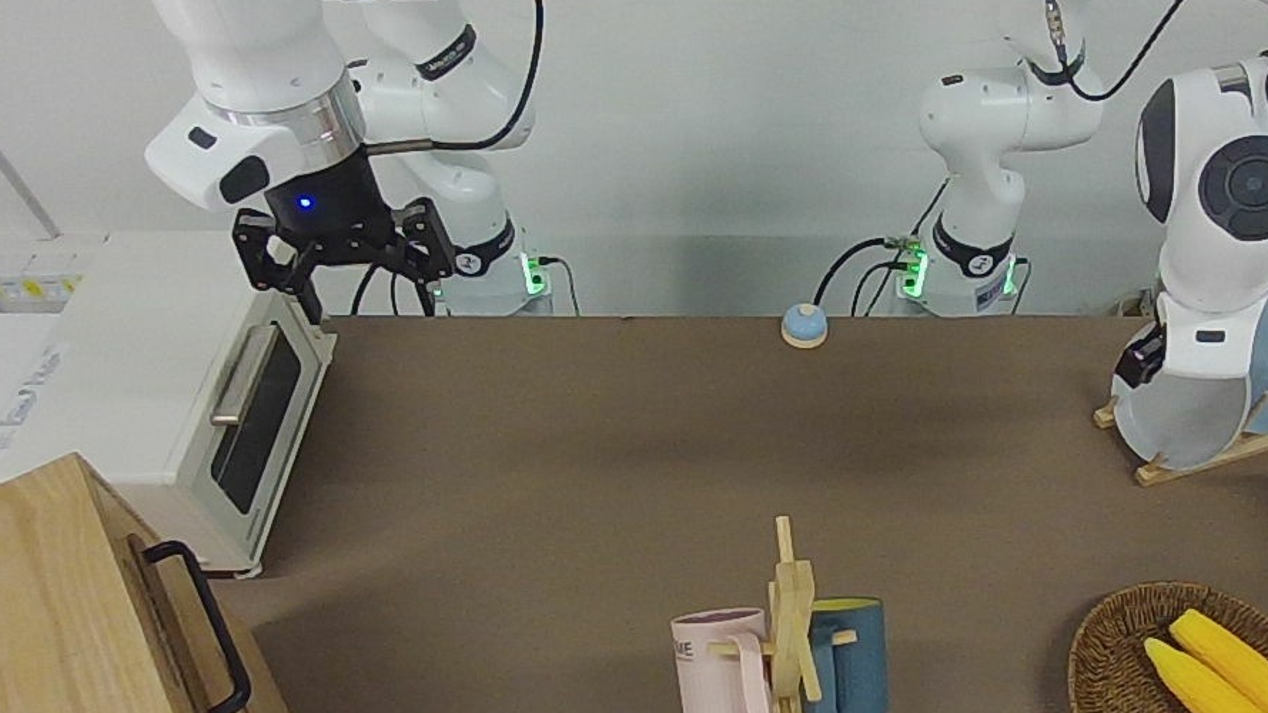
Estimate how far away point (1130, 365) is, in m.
0.856
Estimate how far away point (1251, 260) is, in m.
0.625
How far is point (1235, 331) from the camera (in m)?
0.720
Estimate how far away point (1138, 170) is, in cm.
72.4
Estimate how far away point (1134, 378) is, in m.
0.860
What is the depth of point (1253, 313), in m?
0.715
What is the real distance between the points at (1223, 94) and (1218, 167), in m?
0.080
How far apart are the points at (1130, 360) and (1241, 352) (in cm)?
12.8
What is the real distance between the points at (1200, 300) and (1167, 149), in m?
0.123
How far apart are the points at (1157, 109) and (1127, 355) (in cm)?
24.3
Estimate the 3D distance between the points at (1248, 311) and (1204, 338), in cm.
3.8
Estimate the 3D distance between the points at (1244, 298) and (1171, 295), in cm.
5.4
